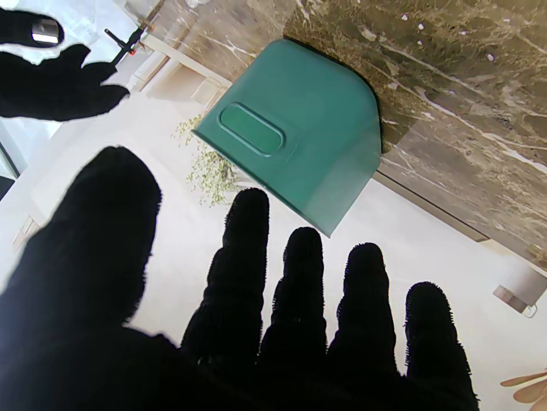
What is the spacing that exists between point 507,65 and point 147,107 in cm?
95.2

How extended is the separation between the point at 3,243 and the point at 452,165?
127.5 cm

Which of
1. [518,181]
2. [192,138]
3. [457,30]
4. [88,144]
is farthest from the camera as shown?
[88,144]

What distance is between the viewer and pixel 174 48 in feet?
2.714

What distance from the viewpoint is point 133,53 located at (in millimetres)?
1067

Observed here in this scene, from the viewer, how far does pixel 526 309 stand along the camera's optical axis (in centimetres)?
47.7

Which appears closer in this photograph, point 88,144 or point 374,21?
point 374,21

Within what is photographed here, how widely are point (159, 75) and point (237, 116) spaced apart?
0.798 meters

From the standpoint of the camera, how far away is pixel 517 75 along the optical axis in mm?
186

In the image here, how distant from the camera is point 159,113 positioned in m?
0.924

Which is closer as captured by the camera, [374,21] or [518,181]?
[374,21]

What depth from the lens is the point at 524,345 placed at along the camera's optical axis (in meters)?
0.464

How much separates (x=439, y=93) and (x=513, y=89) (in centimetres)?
5.9

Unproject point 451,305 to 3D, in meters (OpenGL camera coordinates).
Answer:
(0.300, -0.169, -0.519)

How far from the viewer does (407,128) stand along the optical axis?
13.38 inches

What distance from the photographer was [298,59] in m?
0.321

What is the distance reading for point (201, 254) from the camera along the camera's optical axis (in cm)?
74.6

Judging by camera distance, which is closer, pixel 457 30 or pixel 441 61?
pixel 457 30

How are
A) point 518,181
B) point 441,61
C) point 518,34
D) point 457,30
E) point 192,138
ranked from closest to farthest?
point 518,34 → point 457,30 → point 441,61 → point 518,181 → point 192,138

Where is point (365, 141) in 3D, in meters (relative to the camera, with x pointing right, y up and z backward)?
(0.104, 0.072, -0.353)

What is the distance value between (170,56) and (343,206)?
807 mm

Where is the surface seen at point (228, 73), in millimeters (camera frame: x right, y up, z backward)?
(-97, 284, -675)

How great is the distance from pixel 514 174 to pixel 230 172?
1.934 feet
